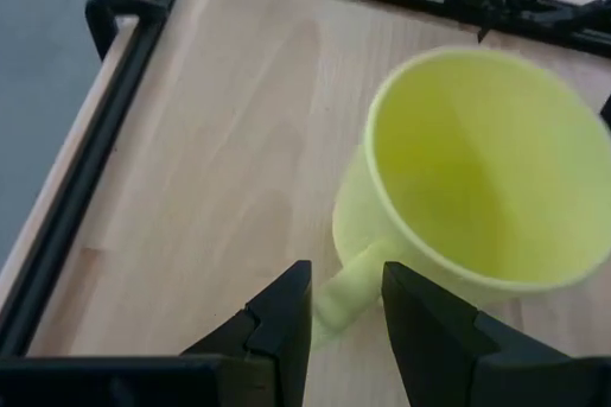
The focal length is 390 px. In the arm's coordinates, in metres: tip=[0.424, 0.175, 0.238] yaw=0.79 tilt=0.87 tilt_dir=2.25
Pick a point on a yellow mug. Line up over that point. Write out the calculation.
Yellow mug: at (483, 195)
Going straight down, the gripper lands at: (316, 334)
Gap right in the image: about 0.067 m
Gap up in the image: about 0.049 m
Image right, in the arm's axes = (cos(yaw), sin(yaw)) = (cos(0.79), sin(0.79)) = (0.704, 0.710)
Image up, in the arm's axes = (-sin(yaw), cos(yaw)) = (-0.710, 0.704)
Move = gap right * image right + gap up * image up = 0.067 * (0.704, 0.710) + 0.049 * (-0.710, 0.704) = (0.012, 0.082) m
Goal = tip + move = (0.424, 0.175) + (0.012, 0.082) = (0.436, 0.257) m
Length of the move = sqrt(0.012^2 + 0.082^2) = 0.083 m
Lined up before the move (within 0.02 m)? 0.083 >= 0.02, so no
